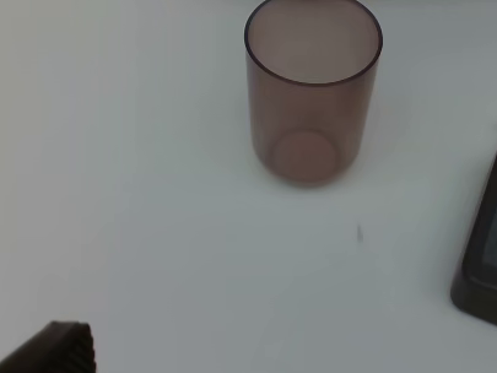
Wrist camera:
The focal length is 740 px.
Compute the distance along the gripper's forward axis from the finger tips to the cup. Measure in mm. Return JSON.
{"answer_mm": 304}
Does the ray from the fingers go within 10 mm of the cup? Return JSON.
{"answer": false}
